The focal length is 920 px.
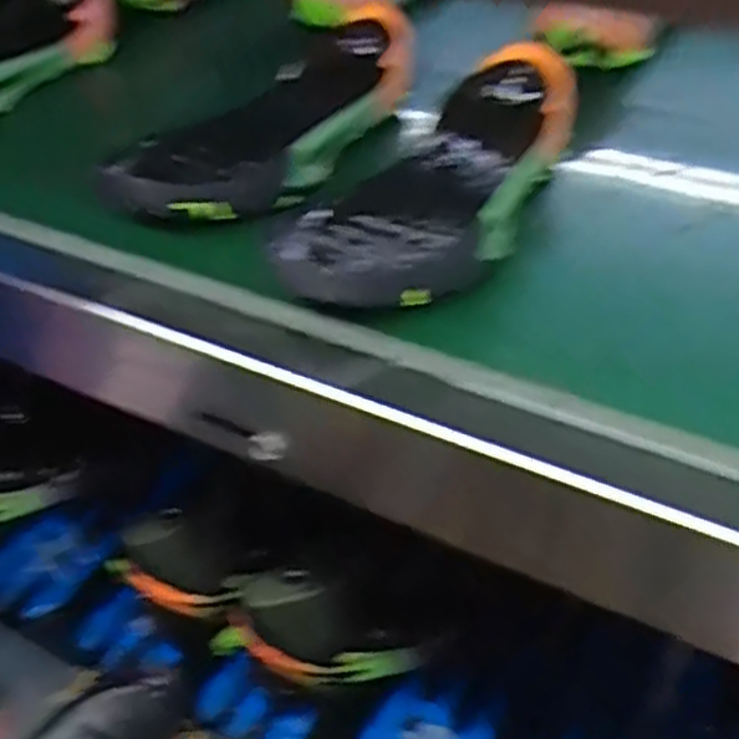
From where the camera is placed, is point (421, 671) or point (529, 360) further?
point (421, 671)

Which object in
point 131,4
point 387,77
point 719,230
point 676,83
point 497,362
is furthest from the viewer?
point 131,4

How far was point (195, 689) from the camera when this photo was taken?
30.02 inches

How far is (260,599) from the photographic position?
69.4 cm

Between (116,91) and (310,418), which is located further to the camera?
(116,91)

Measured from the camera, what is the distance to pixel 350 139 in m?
0.649

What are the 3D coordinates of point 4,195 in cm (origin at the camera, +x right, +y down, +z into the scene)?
(-33.1, -15.7, 83.5)

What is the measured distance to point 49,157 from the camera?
0.816 m

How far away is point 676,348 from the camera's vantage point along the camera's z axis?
0.523 meters

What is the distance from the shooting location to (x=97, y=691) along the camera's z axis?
725mm

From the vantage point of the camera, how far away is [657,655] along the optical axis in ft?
2.636

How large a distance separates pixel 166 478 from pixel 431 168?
1.557 feet

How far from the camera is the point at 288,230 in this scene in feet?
1.733

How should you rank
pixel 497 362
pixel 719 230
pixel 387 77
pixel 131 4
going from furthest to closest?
pixel 131 4
pixel 387 77
pixel 719 230
pixel 497 362

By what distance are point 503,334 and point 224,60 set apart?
604 mm

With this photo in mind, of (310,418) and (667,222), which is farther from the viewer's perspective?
(667,222)

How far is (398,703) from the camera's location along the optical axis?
0.774 meters

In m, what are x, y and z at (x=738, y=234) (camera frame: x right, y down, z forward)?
(0.227, -0.083, 0.573)

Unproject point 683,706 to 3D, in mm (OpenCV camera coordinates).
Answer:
(275, 294, 796)

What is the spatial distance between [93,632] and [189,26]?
1.964ft

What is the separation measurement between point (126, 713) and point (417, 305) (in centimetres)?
43.4

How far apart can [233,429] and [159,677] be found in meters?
0.312

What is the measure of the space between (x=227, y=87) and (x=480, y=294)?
1.981ft
